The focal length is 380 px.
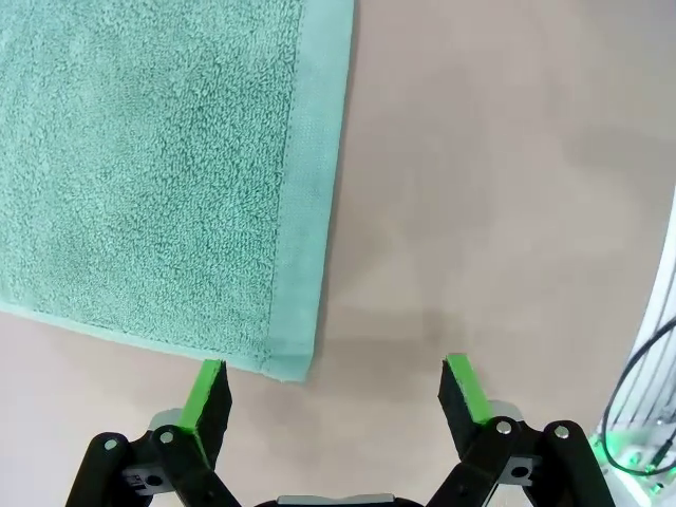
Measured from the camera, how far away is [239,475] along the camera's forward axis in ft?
0.611

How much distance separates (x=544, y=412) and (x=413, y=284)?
10.3 cm

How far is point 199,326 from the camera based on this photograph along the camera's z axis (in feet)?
0.528

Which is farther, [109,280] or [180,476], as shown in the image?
[109,280]

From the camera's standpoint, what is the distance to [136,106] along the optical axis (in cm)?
13.6

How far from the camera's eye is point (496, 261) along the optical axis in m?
0.146

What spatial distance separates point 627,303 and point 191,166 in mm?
207

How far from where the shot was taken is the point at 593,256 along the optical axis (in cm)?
14.3

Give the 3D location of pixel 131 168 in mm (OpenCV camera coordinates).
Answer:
(-87, -39, 143)

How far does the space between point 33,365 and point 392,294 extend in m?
0.220

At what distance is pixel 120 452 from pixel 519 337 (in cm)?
15.7

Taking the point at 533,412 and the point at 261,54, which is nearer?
the point at 261,54

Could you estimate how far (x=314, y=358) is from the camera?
0.162 metres

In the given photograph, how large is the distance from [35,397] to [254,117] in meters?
0.230

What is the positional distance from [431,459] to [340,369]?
74mm

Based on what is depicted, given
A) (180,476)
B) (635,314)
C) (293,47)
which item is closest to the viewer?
(180,476)

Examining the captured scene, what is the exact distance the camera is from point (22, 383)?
18.5 cm

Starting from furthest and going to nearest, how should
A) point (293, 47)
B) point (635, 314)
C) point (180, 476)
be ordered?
point (635, 314) > point (293, 47) > point (180, 476)

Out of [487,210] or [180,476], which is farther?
[487,210]

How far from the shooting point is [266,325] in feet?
0.520

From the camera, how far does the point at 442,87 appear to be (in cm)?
12.9

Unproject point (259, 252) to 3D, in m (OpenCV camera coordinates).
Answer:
(-0.031, -0.003, 0.150)

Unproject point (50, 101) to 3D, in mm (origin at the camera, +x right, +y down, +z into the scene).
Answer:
(-138, -76, 136)
